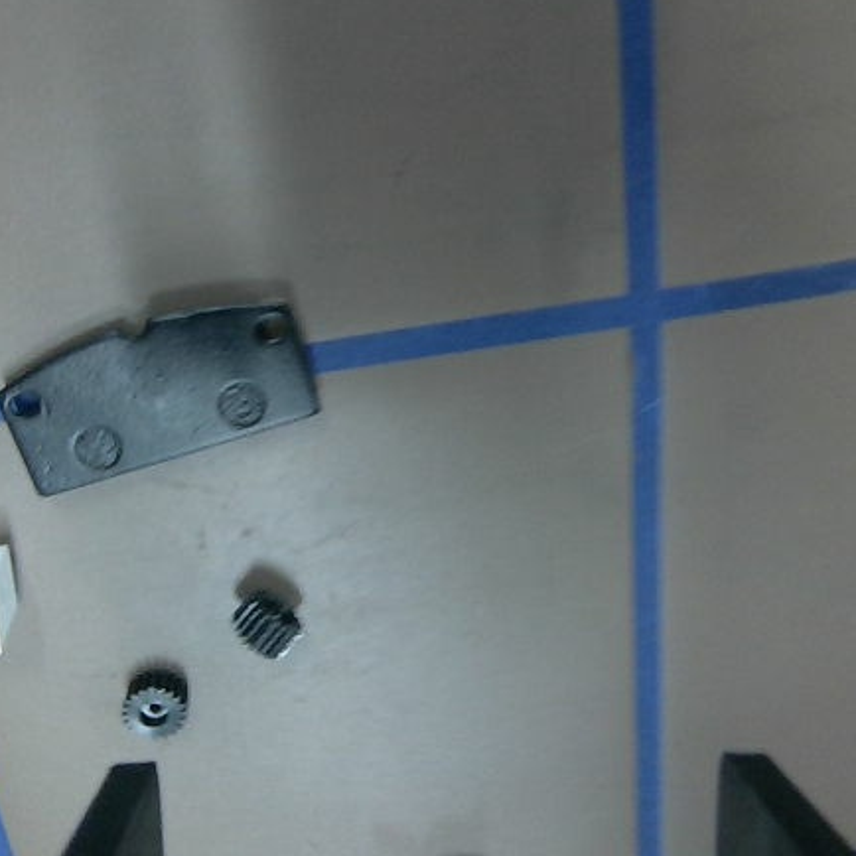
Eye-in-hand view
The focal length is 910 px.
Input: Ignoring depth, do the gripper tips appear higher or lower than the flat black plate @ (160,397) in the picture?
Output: The gripper tips are lower in the picture.
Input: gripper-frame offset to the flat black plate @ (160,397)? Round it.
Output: The move is 7 cm left, 6 cm up and 12 cm forward.
